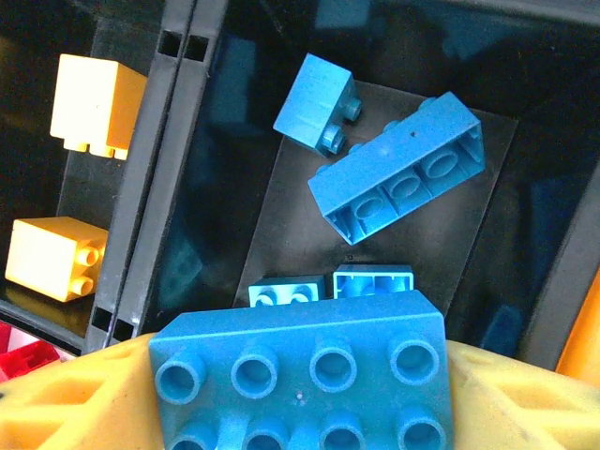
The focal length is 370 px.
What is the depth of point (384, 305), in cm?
8.3
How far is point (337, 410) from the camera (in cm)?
7.7
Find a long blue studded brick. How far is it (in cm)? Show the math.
Pixel: (325, 375)
Edges: (159, 395), (447, 368)
Size in the image = √((447 - 159)² + (395 - 368)²) = 289 px
Real size ≈ 6.0 cm
Distance from the camera = focal length × real size / size in the image = 370 × 6.0 / 289 = 7.7 cm
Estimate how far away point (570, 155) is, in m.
0.097
